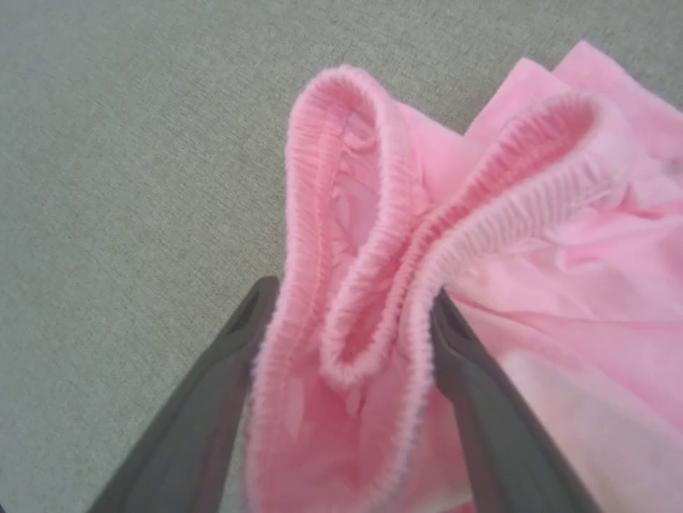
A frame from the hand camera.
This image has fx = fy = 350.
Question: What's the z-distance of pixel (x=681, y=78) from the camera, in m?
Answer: 0.138 metres

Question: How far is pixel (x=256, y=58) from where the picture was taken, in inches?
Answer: 7.0 inches

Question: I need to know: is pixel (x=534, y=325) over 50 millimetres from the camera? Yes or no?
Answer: Yes

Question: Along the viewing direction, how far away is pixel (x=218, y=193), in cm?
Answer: 16.6 centimetres

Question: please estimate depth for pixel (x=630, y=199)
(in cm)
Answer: 11.6 centimetres

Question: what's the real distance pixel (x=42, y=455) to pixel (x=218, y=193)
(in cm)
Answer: 16.5 centimetres

